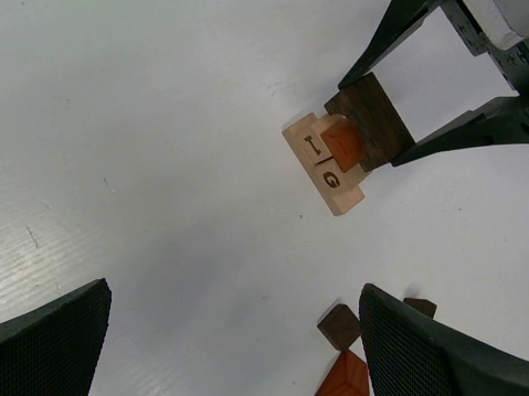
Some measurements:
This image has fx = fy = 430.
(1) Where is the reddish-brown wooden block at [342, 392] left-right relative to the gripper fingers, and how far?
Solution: right: 8.3 centimeters
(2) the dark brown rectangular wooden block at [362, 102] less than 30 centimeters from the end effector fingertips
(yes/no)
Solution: yes
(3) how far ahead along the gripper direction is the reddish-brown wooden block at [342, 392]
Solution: 4.8 centimeters
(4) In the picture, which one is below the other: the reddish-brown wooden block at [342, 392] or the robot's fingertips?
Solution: the reddish-brown wooden block at [342, 392]
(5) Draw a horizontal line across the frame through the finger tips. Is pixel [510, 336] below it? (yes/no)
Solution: yes
